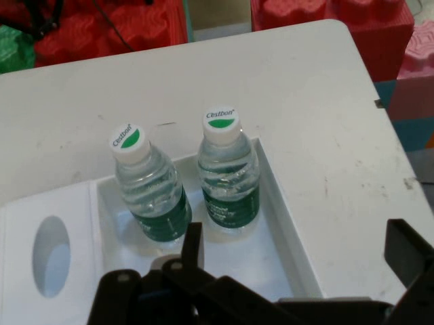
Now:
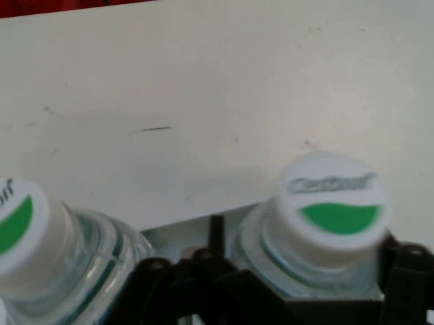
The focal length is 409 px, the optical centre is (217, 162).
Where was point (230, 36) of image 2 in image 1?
[211, 65]
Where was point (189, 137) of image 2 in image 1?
[187, 127]
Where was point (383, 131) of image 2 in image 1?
[303, 116]
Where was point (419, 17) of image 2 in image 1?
[331, 46]
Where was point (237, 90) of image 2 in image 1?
[216, 98]
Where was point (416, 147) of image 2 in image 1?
[322, 125]
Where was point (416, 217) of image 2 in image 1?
[319, 163]
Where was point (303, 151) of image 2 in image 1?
[255, 131]
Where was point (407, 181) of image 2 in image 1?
[316, 143]
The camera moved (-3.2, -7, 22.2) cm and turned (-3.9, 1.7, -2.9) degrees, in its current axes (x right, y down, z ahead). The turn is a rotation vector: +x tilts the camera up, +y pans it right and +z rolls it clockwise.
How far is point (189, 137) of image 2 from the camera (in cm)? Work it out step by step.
In image 1: (187, 127)
Lens distortion: small
With the camera's turn undone = (187, 127) rotated by (3.9, -1.7, 2.9) degrees = (177, 97)
Parallax in y = 97 - 137 = -40 px
Pixels from centre = 97 - 162 = -65 px
Depth = (focal length * move down - pixels from centre * move ahead) / parallax = (409 * (-7) - (-65) * 22.2) / (-40) = (-2863 - (-1443)) / (-40) = -1420 / (-40) = 35.5 cm
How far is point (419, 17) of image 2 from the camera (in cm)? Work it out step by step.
In image 1: (331, 46)
Lens distortion: small
With the camera's turn undone = (331, 46) rotated by (3.9, -1.7, 2.9) degrees = (327, 22)
Parallax in x = 327 - 419 = -92 px
Pixels from centre = 327 - 217 = 110 px
Depth = (focal length * move right - pixels from centre * move ahead) / parallax = (409 * (-3.2) - 110 * 22.2) / (-92) = (-1308.8 - 2442) / (-92) = -3750.8 / (-92) = 40.8 cm
